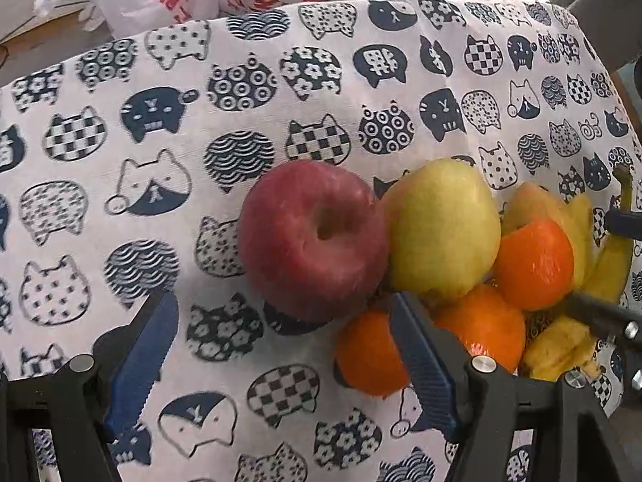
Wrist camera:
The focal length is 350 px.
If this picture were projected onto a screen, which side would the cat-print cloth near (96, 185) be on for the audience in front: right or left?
left
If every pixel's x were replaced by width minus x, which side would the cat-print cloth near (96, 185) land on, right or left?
right
